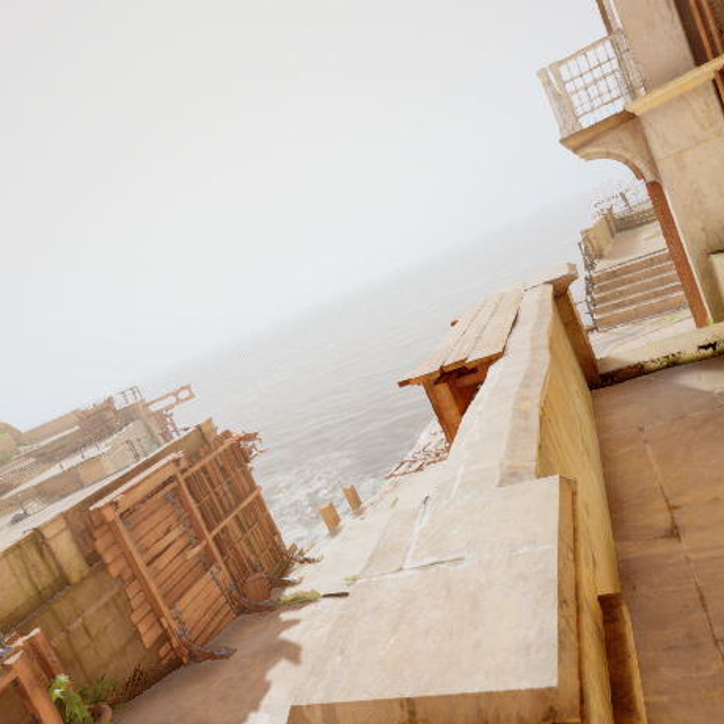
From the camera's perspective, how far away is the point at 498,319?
372 centimetres

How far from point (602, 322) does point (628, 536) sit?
12.5m

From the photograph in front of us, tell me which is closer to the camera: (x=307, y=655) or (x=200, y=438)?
(x=307, y=655)

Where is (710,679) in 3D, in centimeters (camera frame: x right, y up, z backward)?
(128, -115, -184)

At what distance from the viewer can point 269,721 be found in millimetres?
10214

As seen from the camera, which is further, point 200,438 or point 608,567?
point 200,438

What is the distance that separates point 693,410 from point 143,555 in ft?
43.6

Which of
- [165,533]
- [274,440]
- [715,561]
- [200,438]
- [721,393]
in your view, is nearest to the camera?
[715,561]

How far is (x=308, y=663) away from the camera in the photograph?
1147 cm

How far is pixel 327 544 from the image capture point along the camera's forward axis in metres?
18.1

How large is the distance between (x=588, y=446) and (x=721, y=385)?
1516 millimetres

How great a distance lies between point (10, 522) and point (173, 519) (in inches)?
475

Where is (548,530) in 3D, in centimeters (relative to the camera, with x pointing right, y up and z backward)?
(42, -37, -112)

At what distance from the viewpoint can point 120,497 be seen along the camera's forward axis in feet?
41.1

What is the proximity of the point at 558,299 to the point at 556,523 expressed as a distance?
3.85 m

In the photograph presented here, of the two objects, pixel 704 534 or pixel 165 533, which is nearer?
pixel 704 534

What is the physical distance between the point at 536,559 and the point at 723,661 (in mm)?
1469

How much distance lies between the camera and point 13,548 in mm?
11331

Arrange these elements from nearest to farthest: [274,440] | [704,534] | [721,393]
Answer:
[704,534]
[721,393]
[274,440]

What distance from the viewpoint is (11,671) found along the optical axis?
28.8 ft

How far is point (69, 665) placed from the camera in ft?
37.9

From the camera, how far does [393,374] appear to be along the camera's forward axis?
56740 mm

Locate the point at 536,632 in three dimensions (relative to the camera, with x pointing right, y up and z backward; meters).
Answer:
(0.30, -0.46, -0.88)
